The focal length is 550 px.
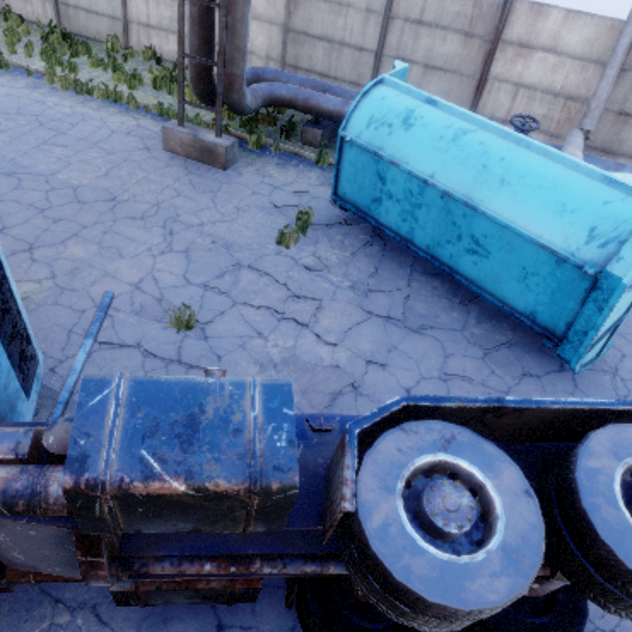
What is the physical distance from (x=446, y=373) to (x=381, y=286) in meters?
2.28

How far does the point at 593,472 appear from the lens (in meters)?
3.97

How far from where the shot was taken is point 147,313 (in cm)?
855

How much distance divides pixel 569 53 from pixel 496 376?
31.3ft

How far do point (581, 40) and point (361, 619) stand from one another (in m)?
14.0

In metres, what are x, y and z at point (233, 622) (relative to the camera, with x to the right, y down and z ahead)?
(-0.84, 3.05, 5.33)

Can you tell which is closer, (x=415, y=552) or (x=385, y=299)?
(x=415, y=552)

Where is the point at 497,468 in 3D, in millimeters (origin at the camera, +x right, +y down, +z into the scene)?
(1245, 1061, 3843)

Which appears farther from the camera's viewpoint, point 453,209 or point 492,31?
point 492,31

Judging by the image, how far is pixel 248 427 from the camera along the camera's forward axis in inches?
135

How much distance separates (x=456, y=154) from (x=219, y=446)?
726 cm

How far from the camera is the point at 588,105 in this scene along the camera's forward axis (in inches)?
523

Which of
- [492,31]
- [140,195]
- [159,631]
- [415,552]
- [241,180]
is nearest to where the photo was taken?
[415,552]

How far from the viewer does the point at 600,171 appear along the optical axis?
27.2 feet

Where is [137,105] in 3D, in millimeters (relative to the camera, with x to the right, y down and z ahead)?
(-4864, -5688, 14623)

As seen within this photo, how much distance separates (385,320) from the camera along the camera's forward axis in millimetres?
9395

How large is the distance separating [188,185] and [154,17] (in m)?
8.97

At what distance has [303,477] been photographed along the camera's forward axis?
422 cm

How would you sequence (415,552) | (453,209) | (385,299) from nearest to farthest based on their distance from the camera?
(415,552)
(453,209)
(385,299)

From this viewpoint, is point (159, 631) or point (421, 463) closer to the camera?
point (421, 463)

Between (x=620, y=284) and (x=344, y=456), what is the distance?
5452mm

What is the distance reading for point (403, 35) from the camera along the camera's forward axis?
14.9 metres

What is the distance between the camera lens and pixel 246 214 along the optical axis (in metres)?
11.2
